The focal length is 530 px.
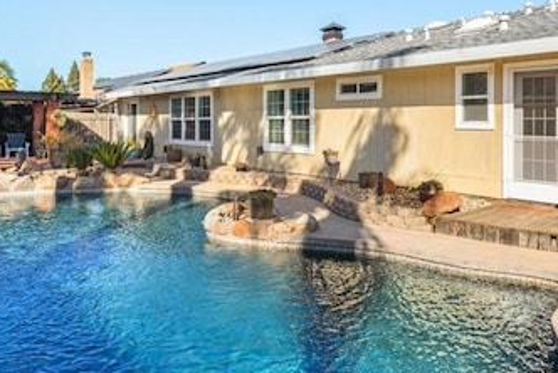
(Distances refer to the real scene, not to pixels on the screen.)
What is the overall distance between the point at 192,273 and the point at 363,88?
6.29 metres

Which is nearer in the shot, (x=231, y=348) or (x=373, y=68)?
(x=231, y=348)

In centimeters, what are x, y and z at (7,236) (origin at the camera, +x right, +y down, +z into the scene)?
(-448, 78, 994)

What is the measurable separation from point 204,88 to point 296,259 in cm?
979

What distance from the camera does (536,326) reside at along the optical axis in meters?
4.66

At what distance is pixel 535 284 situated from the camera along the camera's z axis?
18.6 feet

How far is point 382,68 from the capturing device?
390 inches

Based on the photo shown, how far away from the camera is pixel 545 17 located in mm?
9076

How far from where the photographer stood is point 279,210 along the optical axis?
10.2 m

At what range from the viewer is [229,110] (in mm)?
16330

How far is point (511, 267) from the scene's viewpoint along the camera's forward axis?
5944 millimetres

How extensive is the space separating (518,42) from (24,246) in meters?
8.35

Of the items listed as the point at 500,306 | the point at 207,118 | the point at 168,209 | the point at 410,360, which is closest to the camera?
the point at 410,360

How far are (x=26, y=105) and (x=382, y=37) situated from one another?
17.0 m

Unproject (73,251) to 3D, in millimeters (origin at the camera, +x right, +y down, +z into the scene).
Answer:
(-3015, 931, 8708)

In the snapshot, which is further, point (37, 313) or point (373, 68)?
point (373, 68)

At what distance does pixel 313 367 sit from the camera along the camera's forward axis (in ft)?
14.3

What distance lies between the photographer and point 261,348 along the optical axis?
4758mm

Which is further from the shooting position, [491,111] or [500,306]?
[491,111]

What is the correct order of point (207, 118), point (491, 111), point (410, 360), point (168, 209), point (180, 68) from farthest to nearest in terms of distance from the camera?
point (180, 68) → point (207, 118) → point (168, 209) → point (491, 111) → point (410, 360)

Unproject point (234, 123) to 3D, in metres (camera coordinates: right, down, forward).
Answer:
(-1.26, -1.93, 16.15)

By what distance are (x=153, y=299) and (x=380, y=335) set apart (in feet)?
8.67

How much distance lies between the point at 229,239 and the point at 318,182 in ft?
13.4
